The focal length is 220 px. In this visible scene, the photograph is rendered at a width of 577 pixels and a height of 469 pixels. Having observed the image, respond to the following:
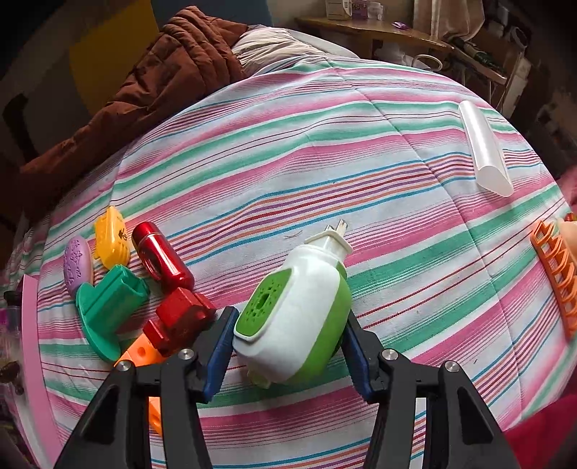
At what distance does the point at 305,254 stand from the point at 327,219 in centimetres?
6.3

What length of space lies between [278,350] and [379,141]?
198 mm

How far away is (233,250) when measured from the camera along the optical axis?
0.152 meters

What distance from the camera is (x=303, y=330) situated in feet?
0.279

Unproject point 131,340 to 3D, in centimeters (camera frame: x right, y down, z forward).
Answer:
(-12.2, 6.9, 13.1)

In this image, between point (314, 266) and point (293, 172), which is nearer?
point (314, 266)

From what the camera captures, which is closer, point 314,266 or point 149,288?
point 314,266

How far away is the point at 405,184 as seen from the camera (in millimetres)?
158

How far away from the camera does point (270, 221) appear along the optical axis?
15.8 cm

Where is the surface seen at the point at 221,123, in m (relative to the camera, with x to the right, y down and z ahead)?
(-0.076, -0.147, 0.216)

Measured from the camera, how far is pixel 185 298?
111mm

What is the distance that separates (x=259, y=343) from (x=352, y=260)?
0.273 feet

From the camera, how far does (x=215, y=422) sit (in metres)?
0.103

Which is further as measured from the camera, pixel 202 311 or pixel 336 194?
pixel 336 194

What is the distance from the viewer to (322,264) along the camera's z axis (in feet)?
0.310

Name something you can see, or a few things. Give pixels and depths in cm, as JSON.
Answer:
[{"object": "striped bedspread", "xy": [360, 144], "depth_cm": 18.1}]

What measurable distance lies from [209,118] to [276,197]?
0.162 m

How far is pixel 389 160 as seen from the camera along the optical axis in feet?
0.559
